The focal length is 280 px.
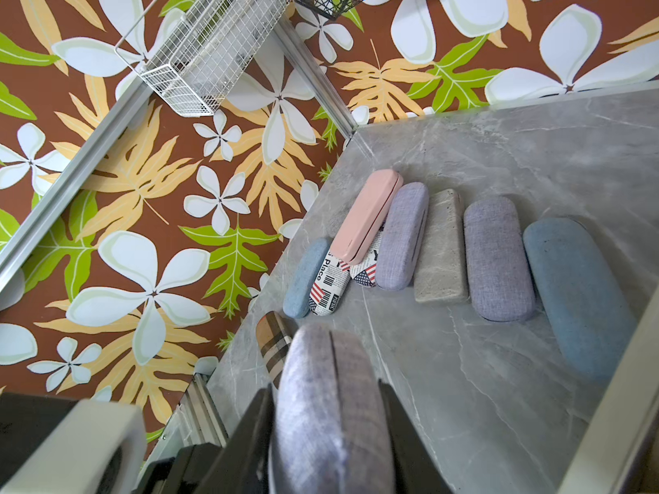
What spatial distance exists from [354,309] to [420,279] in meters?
0.13

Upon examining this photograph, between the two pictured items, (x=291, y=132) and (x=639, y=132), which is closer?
(x=639, y=132)

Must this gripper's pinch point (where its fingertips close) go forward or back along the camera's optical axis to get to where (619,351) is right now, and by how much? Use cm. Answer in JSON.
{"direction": "forward", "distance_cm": 15.7}

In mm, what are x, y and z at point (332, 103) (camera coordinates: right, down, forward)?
(6, -354, 733)

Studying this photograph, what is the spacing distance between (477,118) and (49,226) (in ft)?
2.43

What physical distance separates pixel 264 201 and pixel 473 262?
49.3 centimetres

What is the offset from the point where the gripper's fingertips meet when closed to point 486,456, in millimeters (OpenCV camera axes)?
(162, 147, 195)

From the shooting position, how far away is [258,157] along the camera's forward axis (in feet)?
2.15

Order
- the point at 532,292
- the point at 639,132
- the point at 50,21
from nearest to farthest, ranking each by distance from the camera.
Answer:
1. the point at 532,292
2. the point at 639,132
3. the point at 50,21

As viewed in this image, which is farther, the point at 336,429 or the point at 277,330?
the point at 277,330

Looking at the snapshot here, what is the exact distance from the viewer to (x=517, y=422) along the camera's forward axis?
0.29m

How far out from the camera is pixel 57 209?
0.42m

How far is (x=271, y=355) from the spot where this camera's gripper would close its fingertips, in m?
0.42

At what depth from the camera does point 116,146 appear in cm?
47.3

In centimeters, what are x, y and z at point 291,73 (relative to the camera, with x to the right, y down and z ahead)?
(-9.4, -39.2, 66.7)

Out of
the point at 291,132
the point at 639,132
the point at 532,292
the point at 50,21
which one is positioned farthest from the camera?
the point at 291,132

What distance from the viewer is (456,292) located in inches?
13.82

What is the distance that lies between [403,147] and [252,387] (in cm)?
54.5

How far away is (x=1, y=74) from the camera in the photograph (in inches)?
14.65

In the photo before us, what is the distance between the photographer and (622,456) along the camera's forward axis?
131mm

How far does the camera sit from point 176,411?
636 millimetres

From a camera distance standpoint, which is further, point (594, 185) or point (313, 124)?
point (313, 124)

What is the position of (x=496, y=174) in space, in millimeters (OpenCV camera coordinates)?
(250, -102, 435)

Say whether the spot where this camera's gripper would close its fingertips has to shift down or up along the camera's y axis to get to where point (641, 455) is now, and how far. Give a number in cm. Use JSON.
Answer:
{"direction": "down", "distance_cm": 3.5}

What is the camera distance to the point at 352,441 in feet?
0.21

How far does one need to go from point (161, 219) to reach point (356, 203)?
39.3cm

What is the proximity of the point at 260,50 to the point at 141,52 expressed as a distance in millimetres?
241
